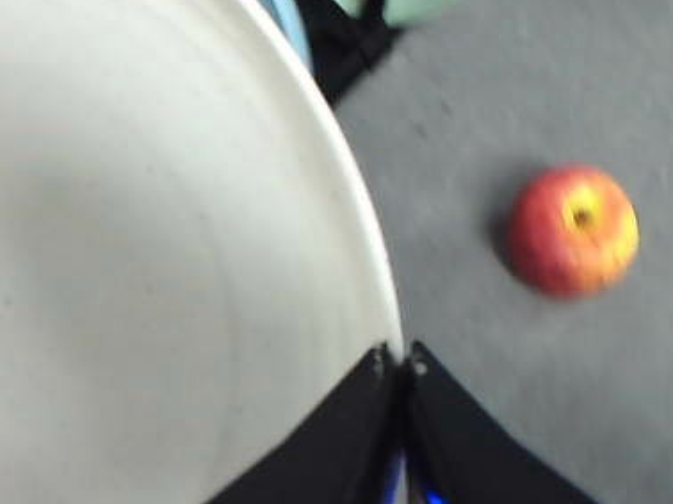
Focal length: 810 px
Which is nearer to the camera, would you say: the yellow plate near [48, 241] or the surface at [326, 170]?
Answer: the surface at [326, 170]
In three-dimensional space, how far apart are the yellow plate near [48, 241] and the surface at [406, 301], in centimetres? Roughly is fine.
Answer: 33 centimetres
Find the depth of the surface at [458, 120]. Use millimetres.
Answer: 525 millimetres
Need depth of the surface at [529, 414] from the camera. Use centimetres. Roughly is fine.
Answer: 46 centimetres
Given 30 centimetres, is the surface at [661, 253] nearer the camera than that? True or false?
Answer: false
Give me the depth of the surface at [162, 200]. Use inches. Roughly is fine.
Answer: 6 inches
